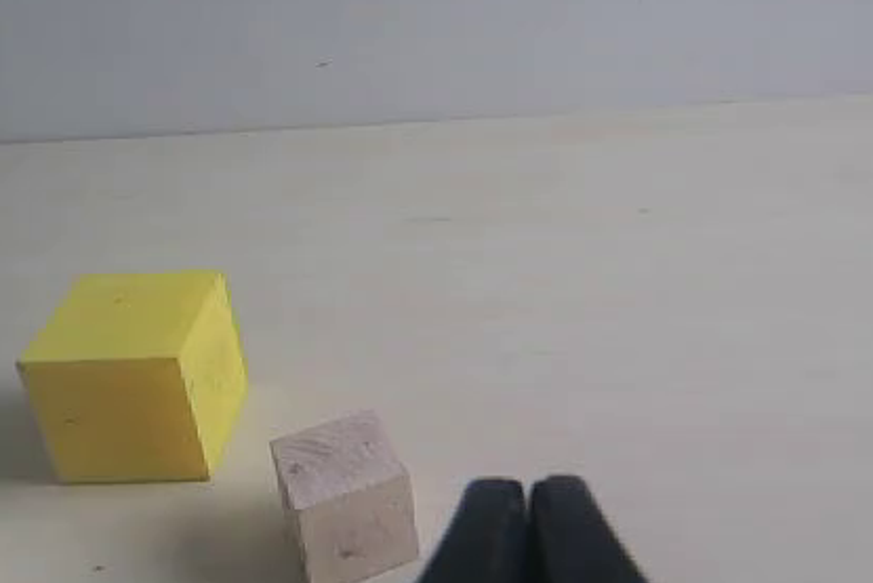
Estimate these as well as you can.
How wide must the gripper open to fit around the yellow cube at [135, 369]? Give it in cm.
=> around 8.4 cm
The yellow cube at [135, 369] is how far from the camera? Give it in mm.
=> around 377 mm
